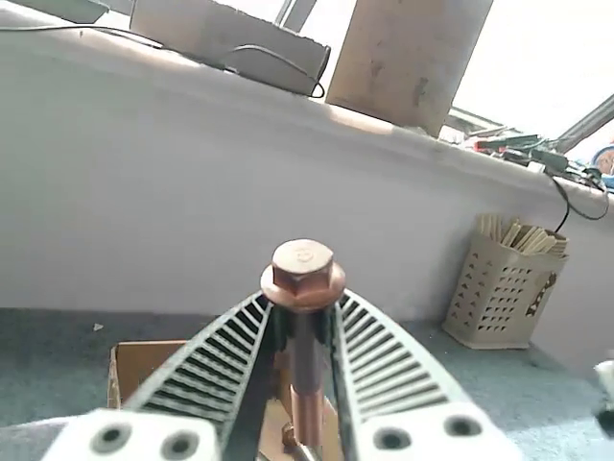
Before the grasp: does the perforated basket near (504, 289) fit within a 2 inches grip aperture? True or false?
False.
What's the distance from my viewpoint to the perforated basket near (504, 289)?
61 centimetres.
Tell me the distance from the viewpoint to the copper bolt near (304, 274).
11 centimetres.
